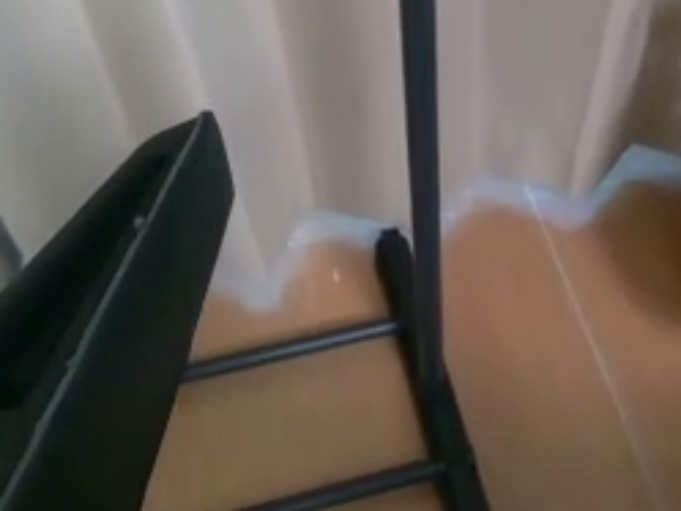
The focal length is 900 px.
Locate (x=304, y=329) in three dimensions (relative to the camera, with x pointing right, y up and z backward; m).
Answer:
(-0.034, -0.077, -1.005)

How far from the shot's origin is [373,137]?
0.93m

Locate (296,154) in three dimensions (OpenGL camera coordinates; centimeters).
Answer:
(-4.4, 11.1, -98.4)

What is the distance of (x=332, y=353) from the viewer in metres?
0.98

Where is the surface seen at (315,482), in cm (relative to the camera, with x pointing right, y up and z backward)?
(-1.9, -21.3, -89.4)

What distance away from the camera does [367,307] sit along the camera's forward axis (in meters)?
1.01

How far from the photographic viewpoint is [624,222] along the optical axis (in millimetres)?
1046

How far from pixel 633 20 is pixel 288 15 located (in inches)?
13.33

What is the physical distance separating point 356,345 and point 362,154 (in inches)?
8.01

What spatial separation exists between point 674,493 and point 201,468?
453 mm

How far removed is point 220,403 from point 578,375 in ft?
1.20

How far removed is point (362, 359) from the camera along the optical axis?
38.12 inches

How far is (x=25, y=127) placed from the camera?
0.81m

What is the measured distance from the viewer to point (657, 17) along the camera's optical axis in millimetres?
888

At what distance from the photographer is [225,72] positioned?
32.03 inches

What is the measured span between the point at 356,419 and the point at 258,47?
37.7cm

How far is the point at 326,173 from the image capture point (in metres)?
1.01

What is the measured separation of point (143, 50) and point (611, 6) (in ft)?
1.39
